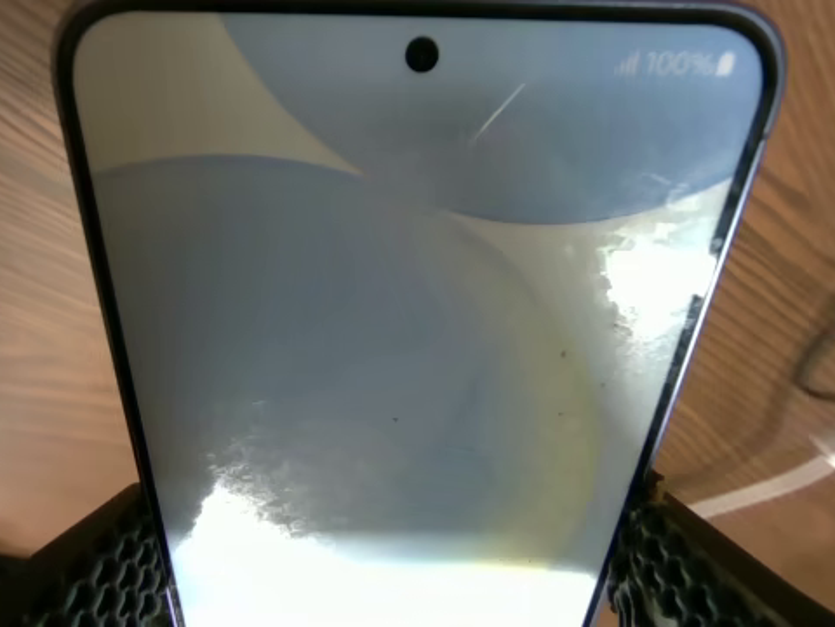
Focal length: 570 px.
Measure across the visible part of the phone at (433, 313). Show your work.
Actual size ≈ 7.4 cm
Edge pixels: (105, 313), (700, 313)
Apparent size = 700 − 105 = 595 px
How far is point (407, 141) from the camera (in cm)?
6.0
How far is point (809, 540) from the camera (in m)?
0.730
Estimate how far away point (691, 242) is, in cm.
6.5
